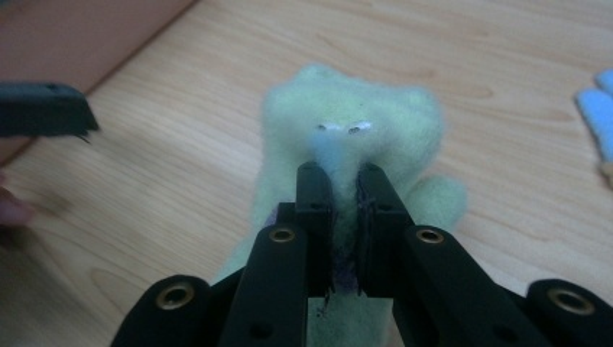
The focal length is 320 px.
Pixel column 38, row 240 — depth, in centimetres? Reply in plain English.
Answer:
The depth of pixel column 38, row 240 is 17.7cm.
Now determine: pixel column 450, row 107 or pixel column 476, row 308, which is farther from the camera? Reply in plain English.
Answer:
Out of pixel column 450, row 107 and pixel column 476, row 308, the one further from the camera is pixel column 450, row 107.
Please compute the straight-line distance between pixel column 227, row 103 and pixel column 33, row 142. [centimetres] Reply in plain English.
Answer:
The distance separating pixel column 227, row 103 and pixel column 33, row 142 is roughly 13.4cm.
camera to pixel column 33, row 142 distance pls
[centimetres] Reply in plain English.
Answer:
Pixel column 33, row 142 has a depth from the camera of 21.3cm.
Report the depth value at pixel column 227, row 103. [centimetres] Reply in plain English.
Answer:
Pixel column 227, row 103 has a depth from the camera of 22.4cm.
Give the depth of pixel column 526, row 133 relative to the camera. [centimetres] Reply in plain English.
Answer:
Pixel column 526, row 133 sits 20.0cm from the camera.
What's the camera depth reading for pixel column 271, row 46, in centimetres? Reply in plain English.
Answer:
The camera sees pixel column 271, row 46 at a depth of 25.2cm.
